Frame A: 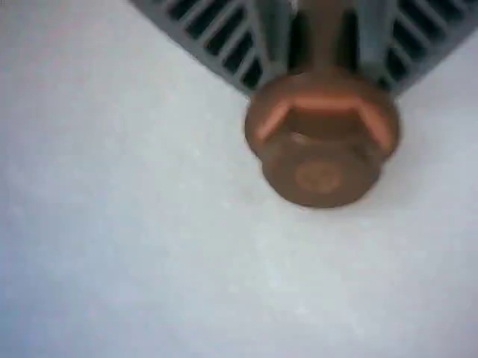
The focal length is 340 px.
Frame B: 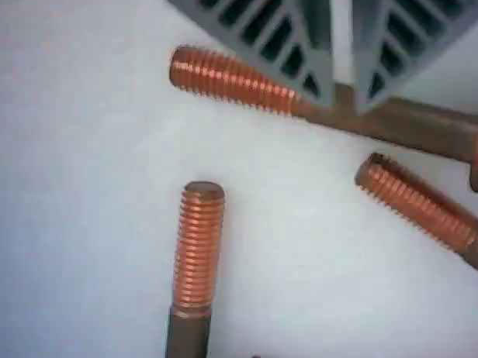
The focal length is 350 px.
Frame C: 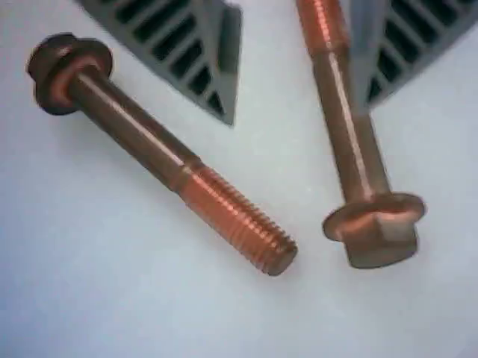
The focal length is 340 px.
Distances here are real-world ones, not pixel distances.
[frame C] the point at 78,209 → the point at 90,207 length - 0.6 centimetres
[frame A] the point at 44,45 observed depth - 11.5 centimetres
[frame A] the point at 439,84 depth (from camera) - 13.1 centimetres
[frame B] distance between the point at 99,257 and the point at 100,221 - 1.7 centimetres
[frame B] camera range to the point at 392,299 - 16.9 centimetres
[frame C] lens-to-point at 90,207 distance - 17.1 centimetres
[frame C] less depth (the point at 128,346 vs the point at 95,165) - the point at 95,165
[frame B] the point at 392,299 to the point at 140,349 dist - 11.9 centimetres
